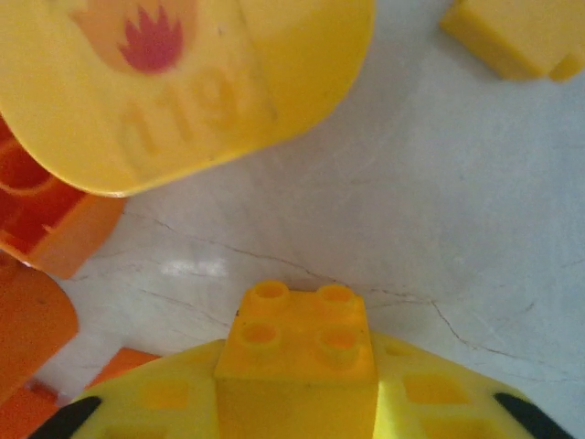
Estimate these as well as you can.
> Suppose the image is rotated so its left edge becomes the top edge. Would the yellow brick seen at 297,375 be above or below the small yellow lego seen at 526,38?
Above.
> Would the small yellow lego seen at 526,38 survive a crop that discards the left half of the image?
Yes.
